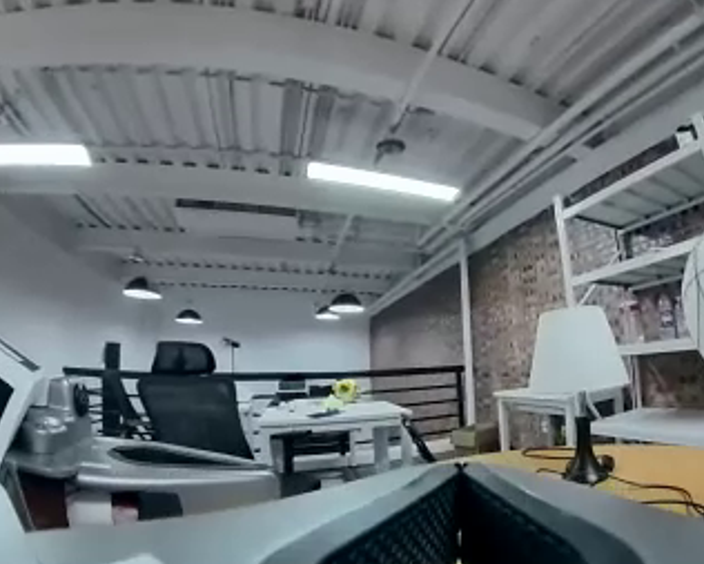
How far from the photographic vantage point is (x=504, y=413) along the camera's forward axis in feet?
6.585

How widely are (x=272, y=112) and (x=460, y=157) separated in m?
1.518

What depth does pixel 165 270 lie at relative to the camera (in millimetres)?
5184

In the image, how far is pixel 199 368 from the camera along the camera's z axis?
1638mm

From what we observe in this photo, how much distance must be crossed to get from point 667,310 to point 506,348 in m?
1.836

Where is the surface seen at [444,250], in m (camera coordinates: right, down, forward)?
(1.056, -0.375, 3.795)

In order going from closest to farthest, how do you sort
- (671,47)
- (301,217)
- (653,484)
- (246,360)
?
(653,484), (671,47), (301,217), (246,360)

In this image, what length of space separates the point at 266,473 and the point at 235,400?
65.82 inches

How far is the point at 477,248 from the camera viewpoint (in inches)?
131.47

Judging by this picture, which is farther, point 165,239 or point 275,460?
point 165,239

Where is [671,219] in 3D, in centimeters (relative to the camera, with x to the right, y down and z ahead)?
(172.3, -39.2, 127.3)

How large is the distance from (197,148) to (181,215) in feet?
2.617

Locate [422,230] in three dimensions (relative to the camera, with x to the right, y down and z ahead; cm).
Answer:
(83.2, -63.5, 402.2)

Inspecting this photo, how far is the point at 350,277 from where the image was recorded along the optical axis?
5.408m

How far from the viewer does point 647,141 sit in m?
1.422

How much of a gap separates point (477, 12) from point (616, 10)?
75.8cm

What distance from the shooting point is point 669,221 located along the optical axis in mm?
1286

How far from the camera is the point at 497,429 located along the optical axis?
8.580 feet

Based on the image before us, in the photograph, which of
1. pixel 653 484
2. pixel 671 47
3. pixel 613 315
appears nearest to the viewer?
pixel 653 484

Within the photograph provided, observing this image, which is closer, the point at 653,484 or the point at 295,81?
the point at 653,484

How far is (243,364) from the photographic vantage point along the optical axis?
530.3cm

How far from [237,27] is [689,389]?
298.6cm

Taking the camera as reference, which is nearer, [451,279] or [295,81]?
[295,81]
